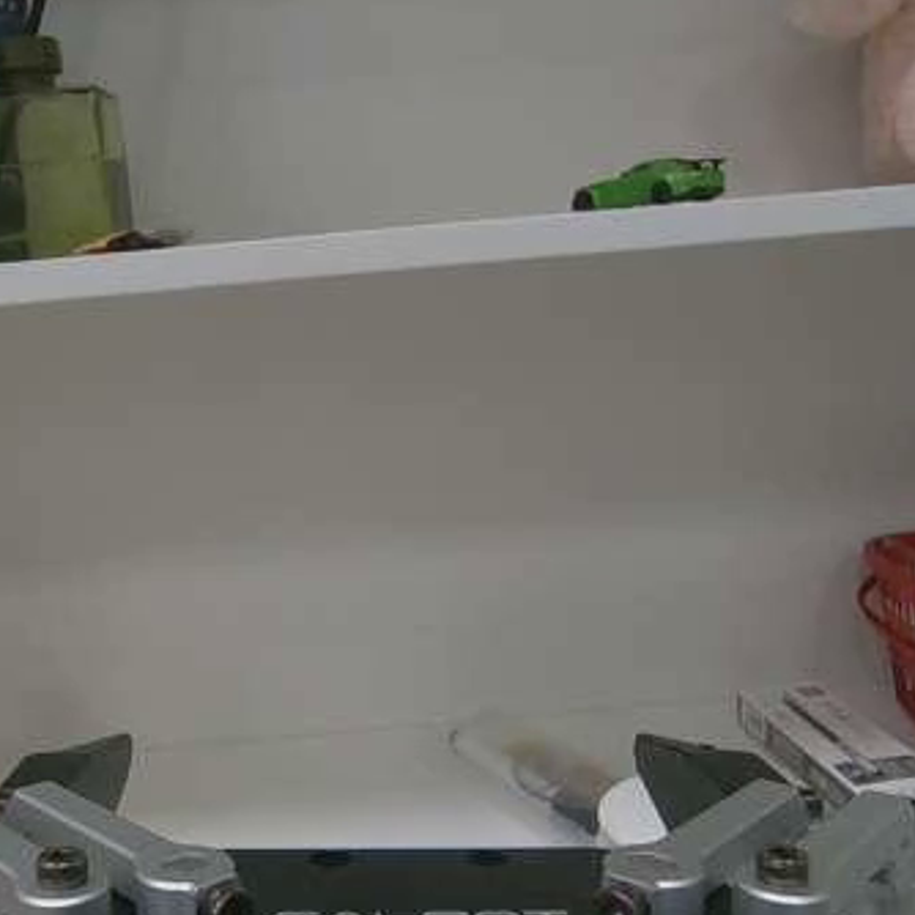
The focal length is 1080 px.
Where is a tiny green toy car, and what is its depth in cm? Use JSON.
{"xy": [664, 179], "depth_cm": 53.4}
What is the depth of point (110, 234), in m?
0.58
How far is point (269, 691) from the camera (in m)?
0.77
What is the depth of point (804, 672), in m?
0.78
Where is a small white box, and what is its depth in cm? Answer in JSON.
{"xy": [804, 724], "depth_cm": 68.0}
